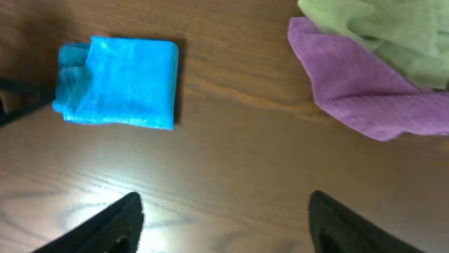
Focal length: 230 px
Operator: Find the left/right offset of the blue cloth at <116, 88> relative to the tips of the gripper.
(a) 14.4 cm left
(b) 14.4 cm right
Robot: a
Operator: Along the approach direction, how far must the gripper still advance to reach the blue cloth at <116, 88>?
(a) 11.0 cm
(b) 22.3 cm
Robot: b
